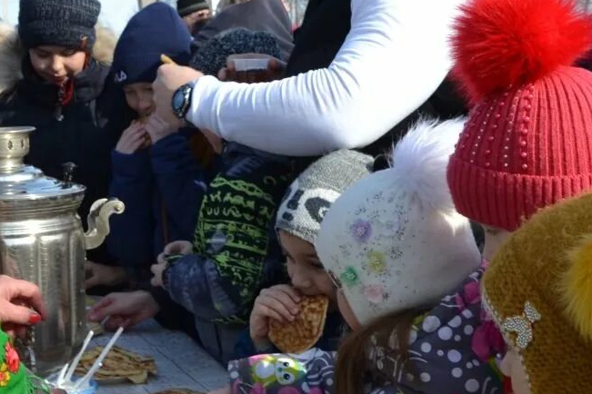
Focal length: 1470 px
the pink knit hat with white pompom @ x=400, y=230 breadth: 19 centimetres.
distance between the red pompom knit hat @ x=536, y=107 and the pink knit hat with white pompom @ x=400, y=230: 24 centimetres.
